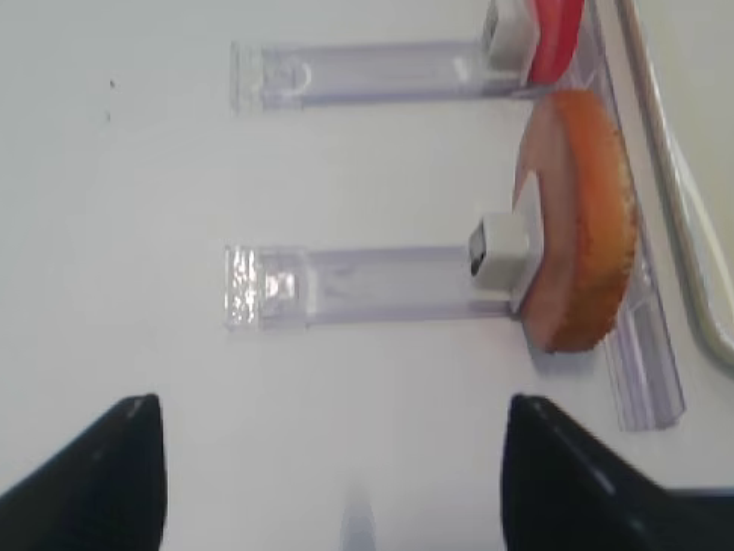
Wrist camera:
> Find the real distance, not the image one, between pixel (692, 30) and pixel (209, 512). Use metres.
Around 0.329 m, point to point.
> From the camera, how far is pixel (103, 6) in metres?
0.388 m from the camera.
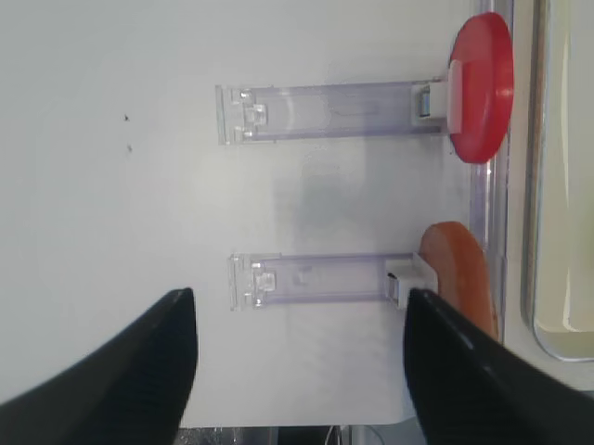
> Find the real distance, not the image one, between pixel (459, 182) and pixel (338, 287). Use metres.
Around 0.109 m, point to point.
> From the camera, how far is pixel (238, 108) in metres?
0.299 m from the camera.
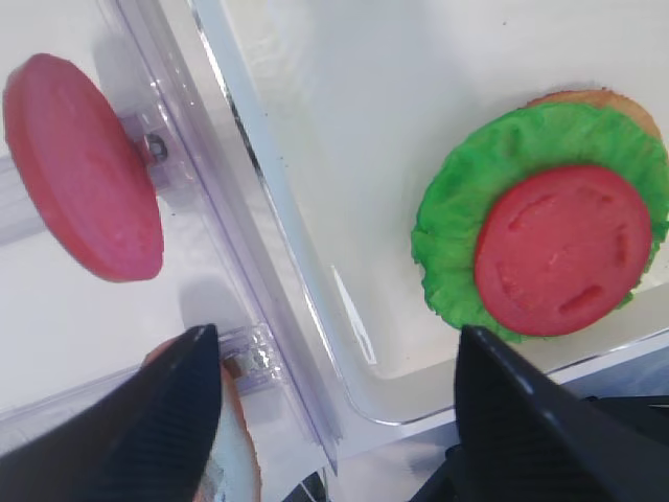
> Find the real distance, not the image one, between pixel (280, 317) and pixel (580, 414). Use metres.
Around 0.187 m, point to point.
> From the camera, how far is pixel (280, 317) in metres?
0.255 m from the camera.
